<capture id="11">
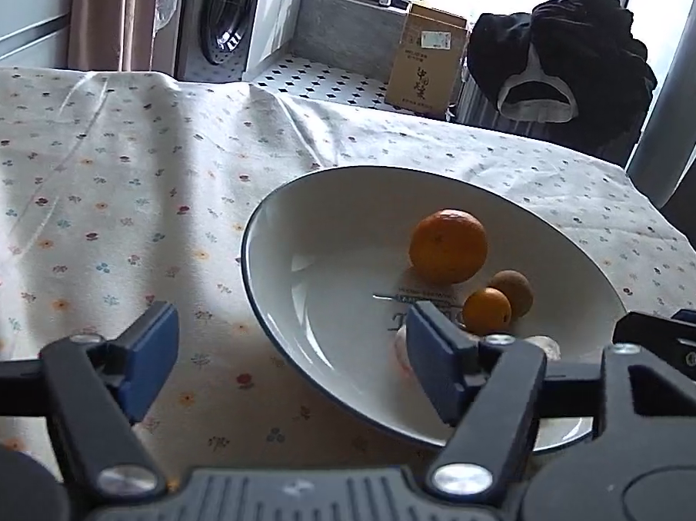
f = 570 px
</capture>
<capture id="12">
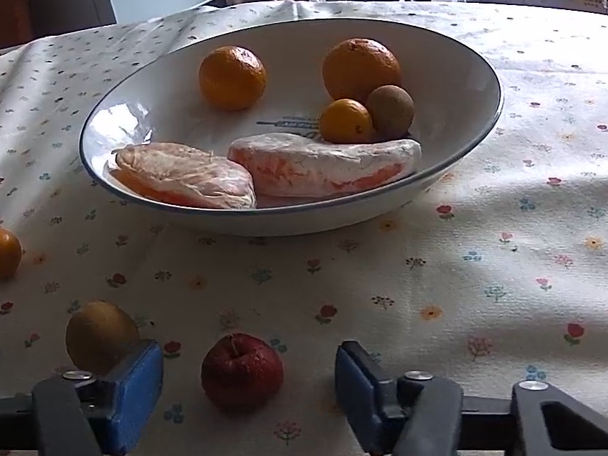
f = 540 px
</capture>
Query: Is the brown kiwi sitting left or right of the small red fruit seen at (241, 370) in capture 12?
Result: right
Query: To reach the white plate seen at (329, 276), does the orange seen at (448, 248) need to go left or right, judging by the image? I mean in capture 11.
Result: left
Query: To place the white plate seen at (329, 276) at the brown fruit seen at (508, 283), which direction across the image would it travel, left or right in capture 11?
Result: right
